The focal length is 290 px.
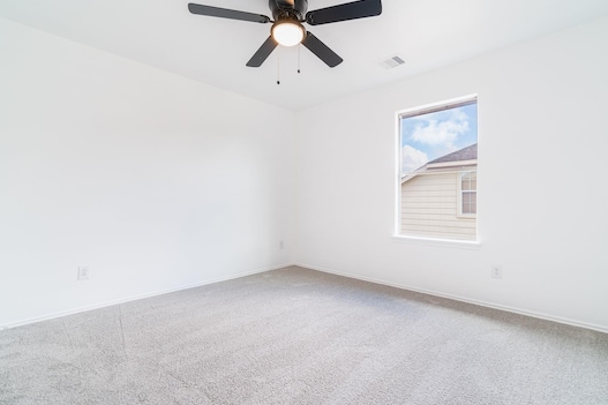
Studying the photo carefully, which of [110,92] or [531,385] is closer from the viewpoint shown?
[531,385]

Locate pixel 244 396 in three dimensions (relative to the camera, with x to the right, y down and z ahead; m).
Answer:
(-0.32, 1.07, 1.62)

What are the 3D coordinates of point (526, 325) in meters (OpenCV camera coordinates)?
(1.91, 1.05, 2.34)

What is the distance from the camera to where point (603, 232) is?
7.25ft

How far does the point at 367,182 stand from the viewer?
152 inches

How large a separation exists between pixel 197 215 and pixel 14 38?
223cm

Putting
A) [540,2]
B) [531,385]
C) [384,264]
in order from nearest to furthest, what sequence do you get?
[531,385]
[540,2]
[384,264]

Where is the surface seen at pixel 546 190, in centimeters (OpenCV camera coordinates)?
(220, -10, 247)

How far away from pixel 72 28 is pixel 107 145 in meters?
1.04

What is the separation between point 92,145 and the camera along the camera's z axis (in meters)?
3.00

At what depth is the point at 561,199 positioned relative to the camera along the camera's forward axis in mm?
2397

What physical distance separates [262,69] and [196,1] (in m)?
1.11

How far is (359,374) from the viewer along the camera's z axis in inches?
69.9

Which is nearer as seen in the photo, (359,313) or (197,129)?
(359,313)

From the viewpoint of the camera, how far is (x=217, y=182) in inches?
155

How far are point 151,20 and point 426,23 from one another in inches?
90.9

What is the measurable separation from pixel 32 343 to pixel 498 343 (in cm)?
349

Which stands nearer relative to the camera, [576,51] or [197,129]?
[576,51]

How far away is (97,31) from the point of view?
2.70 meters

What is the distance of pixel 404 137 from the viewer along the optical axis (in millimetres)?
3640

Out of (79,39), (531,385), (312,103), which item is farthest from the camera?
(312,103)

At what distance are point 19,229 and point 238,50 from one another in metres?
2.51

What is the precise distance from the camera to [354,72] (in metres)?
3.30
